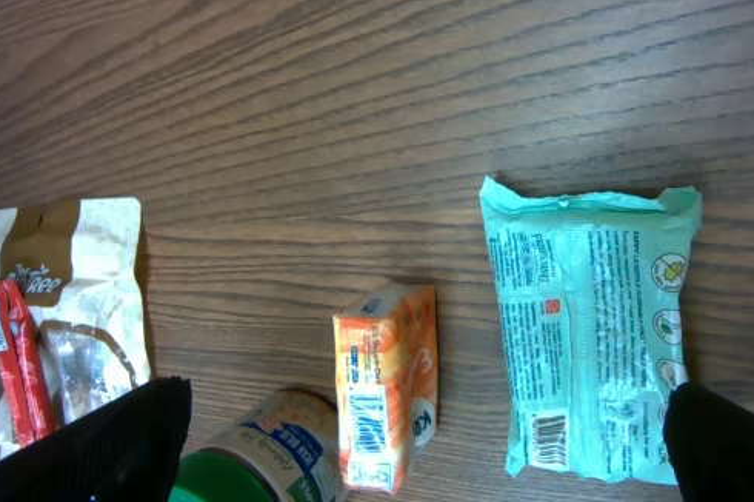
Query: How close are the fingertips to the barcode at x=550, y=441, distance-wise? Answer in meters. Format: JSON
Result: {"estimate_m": 0.125}
